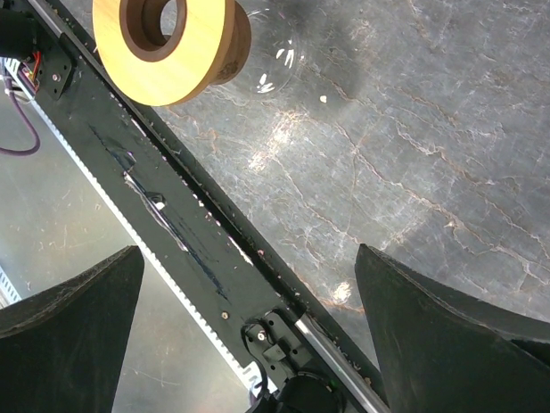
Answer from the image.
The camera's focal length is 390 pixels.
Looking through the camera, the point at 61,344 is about 8.4cm away.
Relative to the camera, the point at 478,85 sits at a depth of 30.7cm.
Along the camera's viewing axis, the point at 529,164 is 30.2cm out.
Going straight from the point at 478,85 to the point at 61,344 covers 32.9cm.
